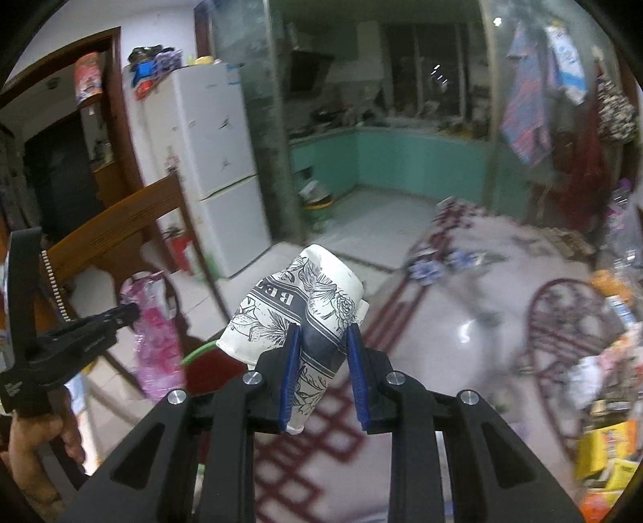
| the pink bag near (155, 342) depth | 218 millimeters. |
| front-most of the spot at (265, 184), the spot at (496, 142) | The spot at (496, 142). |
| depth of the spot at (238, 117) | 1284 millimeters. |
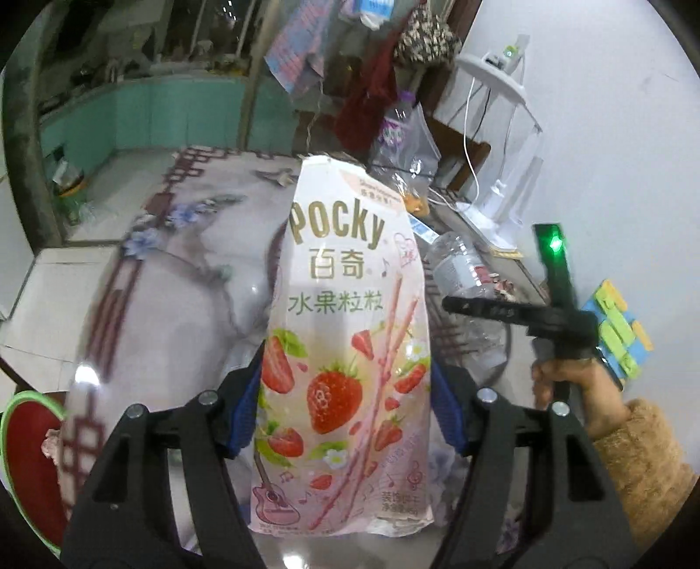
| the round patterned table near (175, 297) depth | 269 millimeters. |
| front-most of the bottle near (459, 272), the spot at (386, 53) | The bottle near (459, 272). |
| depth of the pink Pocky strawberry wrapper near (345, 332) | 87 millimeters. |
